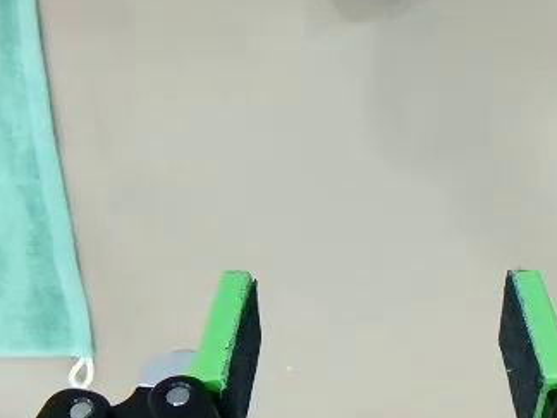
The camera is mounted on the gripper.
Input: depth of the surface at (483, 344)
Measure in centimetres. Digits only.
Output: 45.3
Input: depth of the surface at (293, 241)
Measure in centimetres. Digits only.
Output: 45.5
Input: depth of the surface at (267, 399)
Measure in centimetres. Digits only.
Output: 48.8
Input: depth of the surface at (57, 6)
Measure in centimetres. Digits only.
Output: 44.2
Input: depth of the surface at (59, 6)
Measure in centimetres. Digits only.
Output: 44.2
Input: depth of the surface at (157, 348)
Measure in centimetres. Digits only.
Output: 49.1
